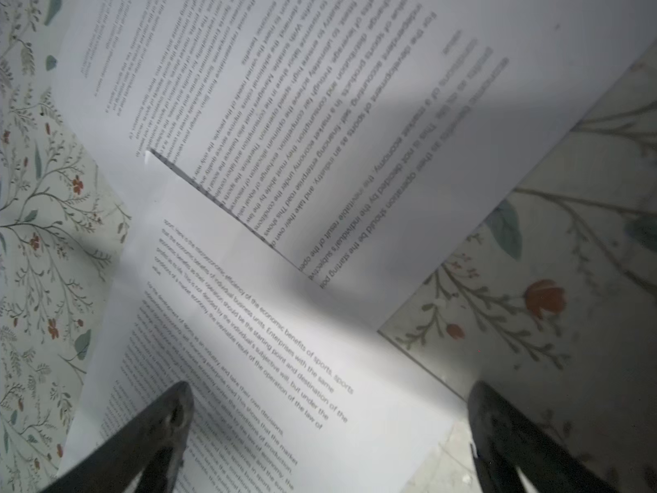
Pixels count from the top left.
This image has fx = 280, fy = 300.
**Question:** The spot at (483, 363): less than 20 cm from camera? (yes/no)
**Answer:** Yes

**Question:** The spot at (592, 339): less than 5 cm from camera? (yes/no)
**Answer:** No

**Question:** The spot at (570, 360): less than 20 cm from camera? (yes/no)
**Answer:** Yes

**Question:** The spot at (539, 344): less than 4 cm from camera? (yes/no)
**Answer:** No

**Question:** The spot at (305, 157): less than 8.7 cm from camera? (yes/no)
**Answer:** No

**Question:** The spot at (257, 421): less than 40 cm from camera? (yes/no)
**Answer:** Yes

